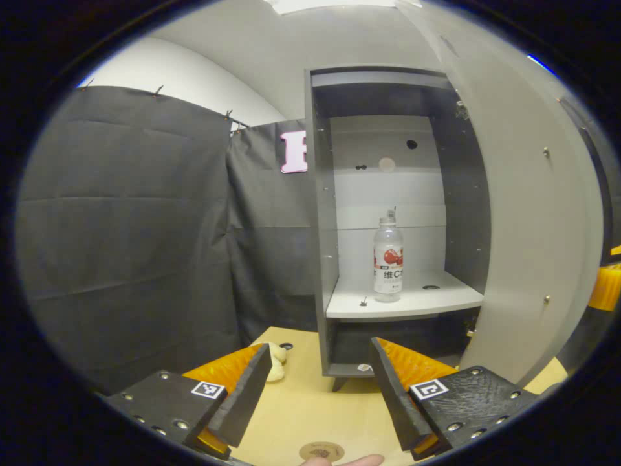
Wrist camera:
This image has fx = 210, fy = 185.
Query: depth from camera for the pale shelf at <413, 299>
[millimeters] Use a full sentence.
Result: The pale shelf at <413, 299> appears at a camera distance of 398 millimeters.
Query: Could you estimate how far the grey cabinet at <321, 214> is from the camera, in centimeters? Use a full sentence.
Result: From the viewpoint of this photo, the grey cabinet at <321, 214> is 41.7 centimeters away.
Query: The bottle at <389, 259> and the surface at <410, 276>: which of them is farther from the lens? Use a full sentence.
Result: Comparing the surface at <410, 276> and the bottle at <389, 259>, the more distant object is the surface at <410, 276>.
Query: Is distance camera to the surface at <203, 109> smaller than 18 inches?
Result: No
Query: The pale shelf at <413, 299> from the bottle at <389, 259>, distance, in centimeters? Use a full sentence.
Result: The 3D distance between the pale shelf at <413, 299> and the bottle at <389, 259> comes to 12.5 centimeters.
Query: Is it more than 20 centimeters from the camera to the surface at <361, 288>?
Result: Yes
